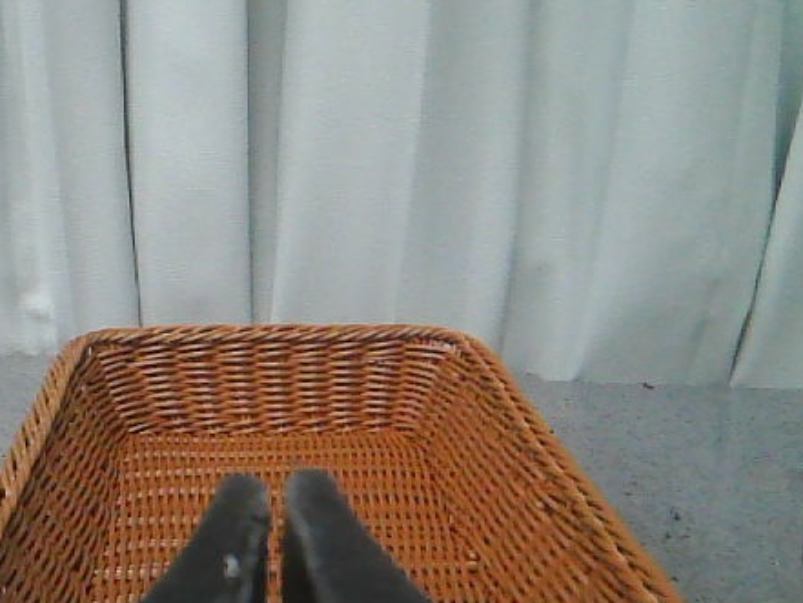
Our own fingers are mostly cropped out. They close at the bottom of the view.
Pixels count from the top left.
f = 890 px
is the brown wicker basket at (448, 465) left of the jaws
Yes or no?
No.
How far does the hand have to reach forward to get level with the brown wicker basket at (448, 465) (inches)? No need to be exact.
12 inches.
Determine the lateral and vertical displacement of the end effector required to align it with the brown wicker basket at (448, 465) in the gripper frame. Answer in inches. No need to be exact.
Right by 4 inches, then down by 6 inches.
